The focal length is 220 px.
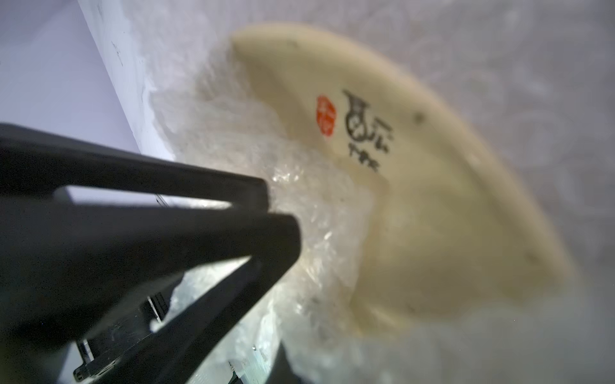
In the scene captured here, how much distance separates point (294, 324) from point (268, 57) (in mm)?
89

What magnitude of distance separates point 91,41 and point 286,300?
1.924 ft

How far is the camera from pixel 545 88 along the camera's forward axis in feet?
0.12

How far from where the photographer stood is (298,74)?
71mm

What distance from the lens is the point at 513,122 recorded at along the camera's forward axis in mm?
40

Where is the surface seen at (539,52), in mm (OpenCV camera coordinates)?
(39, -21, 35)

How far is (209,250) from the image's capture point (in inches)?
2.14

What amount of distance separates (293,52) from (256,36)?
0.060ft

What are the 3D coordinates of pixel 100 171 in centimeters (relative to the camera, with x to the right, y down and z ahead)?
(-5.5, -0.4, 5.8)

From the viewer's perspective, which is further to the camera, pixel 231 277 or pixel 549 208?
pixel 231 277

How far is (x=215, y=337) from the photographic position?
6.1cm

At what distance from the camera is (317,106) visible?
7.1cm

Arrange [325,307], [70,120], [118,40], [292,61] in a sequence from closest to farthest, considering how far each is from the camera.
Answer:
[292,61], [325,307], [118,40], [70,120]

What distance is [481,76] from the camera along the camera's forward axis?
1.64 inches

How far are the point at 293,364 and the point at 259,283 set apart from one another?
0.02 m

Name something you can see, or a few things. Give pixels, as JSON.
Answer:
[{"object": "pale cream dinner plate", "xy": [432, 205]}]

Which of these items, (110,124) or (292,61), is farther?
(110,124)

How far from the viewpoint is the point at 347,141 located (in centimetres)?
6.9
